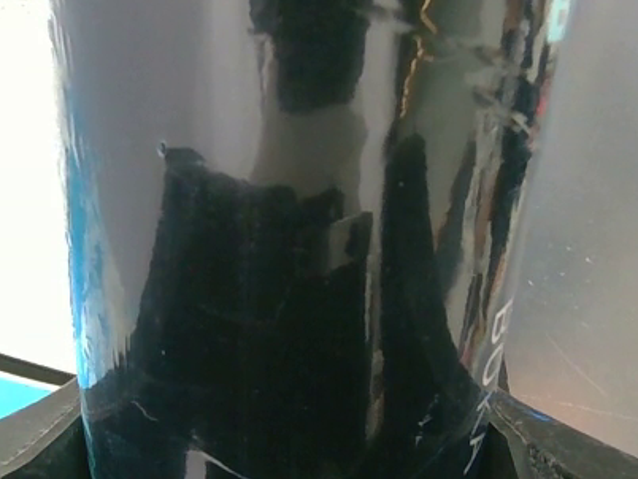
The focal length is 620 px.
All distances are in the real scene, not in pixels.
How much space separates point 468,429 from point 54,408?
0.222 ft

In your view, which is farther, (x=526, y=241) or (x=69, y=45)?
(x=526, y=241)

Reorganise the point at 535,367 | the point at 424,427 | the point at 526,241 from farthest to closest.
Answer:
the point at 526,241, the point at 535,367, the point at 424,427

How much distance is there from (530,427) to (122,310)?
0.211ft

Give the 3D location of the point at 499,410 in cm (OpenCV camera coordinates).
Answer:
(3.0, 2.9, 10.4)

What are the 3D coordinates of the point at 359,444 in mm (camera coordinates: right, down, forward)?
(5, 26, 77)

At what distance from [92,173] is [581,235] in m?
0.427

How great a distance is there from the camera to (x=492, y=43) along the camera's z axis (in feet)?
0.215

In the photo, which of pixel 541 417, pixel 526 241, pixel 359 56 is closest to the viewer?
pixel 359 56

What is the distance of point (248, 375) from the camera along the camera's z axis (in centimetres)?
7.1

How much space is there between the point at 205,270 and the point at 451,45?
0.112ft

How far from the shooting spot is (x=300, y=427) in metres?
0.074

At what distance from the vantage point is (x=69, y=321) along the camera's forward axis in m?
0.343

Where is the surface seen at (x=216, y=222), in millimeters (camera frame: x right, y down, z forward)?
(-11, -2, 66)

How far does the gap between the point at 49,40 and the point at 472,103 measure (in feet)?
0.155

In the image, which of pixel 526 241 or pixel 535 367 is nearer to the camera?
pixel 535 367

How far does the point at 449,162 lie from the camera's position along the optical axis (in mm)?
68

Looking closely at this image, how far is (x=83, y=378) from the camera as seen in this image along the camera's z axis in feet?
0.293

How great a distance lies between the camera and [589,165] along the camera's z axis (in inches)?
18.81

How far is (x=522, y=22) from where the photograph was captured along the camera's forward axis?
6.7 cm

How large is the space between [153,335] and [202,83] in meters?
0.030

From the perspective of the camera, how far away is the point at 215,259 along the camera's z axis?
6.7cm
